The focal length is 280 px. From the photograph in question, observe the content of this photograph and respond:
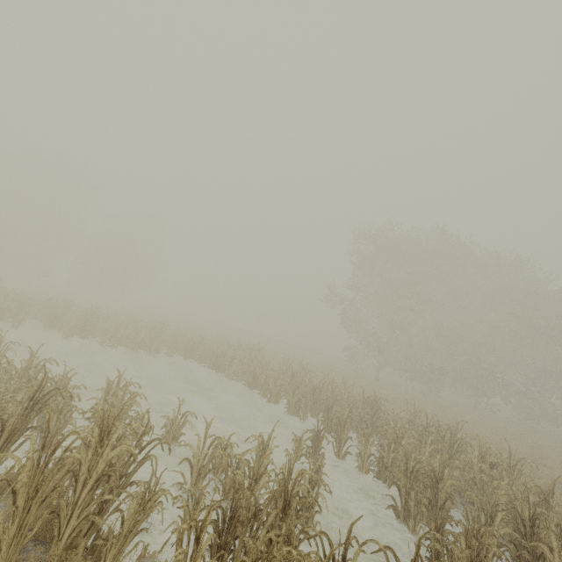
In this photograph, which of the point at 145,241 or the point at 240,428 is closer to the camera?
the point at 240,428

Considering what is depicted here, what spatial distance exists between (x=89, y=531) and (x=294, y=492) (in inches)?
133

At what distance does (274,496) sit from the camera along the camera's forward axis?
462cm

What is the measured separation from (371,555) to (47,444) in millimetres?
7219

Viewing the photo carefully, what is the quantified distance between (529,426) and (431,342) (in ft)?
39.6

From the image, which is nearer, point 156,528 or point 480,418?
point 156,528

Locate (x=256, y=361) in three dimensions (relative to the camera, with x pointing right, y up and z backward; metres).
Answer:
(-1.51, -5.02, -17.55)

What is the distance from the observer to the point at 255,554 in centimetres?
410

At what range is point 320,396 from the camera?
1366cm

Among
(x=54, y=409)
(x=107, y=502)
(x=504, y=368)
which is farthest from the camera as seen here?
(x=504, y=368)

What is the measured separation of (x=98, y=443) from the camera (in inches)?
157

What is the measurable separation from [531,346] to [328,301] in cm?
1812

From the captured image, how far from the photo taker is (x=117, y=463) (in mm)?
4578

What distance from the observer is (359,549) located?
372 cm

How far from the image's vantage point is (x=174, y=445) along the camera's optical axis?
757 cm

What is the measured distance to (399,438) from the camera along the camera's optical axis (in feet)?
29.4

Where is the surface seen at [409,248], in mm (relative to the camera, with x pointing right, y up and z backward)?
(13327, 3411, -29109)

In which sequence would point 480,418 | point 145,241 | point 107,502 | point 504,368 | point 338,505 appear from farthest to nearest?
point 145,241
point 504,368
point 480,418
point 338,505
point 107,502

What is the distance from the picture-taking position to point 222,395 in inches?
583

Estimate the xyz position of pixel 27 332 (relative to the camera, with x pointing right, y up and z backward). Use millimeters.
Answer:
(-14467, -2934, -16047)
